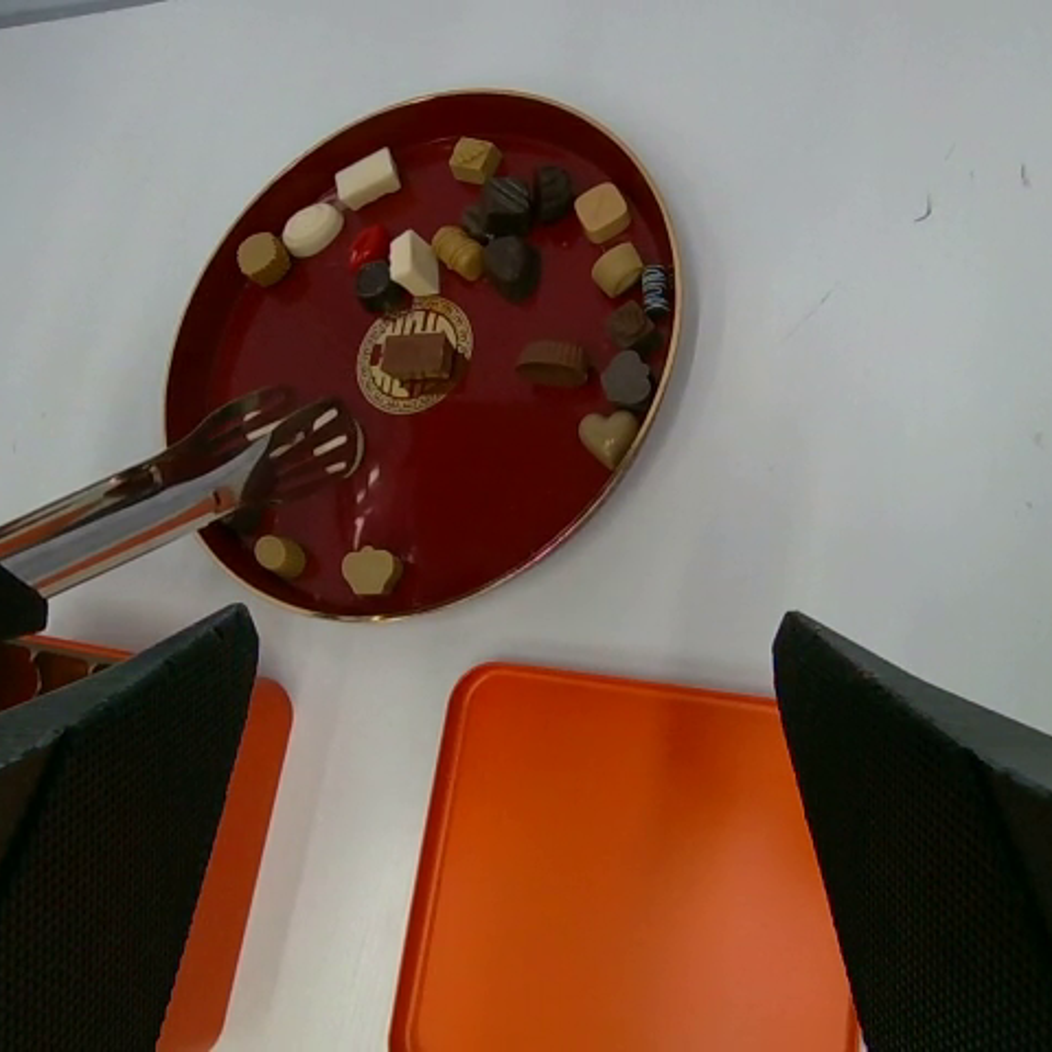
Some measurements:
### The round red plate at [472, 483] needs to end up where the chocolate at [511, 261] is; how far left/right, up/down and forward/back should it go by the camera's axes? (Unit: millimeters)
19 mm to the right, then 114 mm up, then 10 mm forward.

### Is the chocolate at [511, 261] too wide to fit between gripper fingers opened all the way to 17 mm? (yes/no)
Yes.

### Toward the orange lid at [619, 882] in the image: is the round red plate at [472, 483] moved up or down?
Down.

